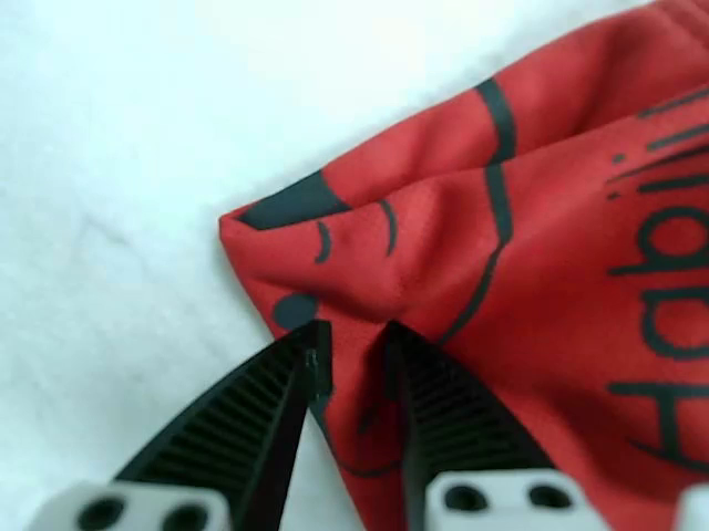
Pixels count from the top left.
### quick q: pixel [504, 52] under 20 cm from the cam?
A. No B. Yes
B.

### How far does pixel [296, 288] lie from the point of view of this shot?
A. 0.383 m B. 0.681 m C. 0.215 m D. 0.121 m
D.

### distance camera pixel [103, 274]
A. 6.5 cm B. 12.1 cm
B.

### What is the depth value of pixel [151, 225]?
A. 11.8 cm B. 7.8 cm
A.

